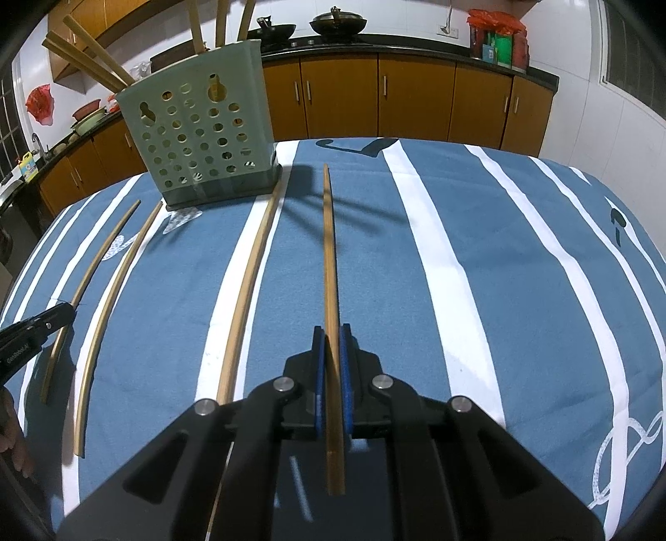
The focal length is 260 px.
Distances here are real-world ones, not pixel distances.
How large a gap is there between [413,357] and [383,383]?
51 millimetres

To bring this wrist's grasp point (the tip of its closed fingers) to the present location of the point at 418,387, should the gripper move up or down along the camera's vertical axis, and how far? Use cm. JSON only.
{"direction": "down", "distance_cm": 2.0}

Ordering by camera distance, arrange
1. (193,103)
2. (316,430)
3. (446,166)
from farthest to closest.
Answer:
(446,166)
(193,103)
(316,430)

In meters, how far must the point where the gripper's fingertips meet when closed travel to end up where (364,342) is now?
0.017

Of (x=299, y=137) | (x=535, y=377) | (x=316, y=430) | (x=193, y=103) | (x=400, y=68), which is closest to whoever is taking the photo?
(x=316, y=430)

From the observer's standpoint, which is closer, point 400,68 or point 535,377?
point 535,377

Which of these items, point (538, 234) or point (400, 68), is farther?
point (400, 68)

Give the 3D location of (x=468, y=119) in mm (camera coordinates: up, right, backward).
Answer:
(854, 769, -1096)

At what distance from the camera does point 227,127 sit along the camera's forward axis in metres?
0.174

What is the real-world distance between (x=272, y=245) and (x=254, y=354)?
8.3 cm

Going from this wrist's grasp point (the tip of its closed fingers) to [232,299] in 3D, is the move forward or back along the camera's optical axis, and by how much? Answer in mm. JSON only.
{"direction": "forward", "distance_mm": 23}

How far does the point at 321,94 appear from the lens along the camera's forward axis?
1057 mm

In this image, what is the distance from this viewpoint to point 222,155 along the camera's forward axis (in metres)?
0.194

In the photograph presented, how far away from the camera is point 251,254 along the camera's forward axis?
0.176 meters

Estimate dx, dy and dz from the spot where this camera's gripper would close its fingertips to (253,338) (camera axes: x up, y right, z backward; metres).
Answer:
(-0.001, -0.044, -0.005)

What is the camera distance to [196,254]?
18.2 cm

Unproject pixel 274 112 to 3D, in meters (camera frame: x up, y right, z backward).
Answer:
(0.823, -0.293, -1.123)

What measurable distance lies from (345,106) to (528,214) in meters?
1.211

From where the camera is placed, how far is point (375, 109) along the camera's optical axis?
1116mm

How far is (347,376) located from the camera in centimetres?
8.5

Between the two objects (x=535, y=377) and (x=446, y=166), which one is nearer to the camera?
(x=535, y=377)

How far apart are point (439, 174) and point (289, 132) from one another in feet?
3.998

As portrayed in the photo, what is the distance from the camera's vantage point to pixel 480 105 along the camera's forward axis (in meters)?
1.016

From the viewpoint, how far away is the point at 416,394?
71 mm

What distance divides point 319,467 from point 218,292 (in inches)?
4.75

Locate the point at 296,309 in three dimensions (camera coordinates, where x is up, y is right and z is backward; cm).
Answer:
(-2.2, -2.0, -14.5)

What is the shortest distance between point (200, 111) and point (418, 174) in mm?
216
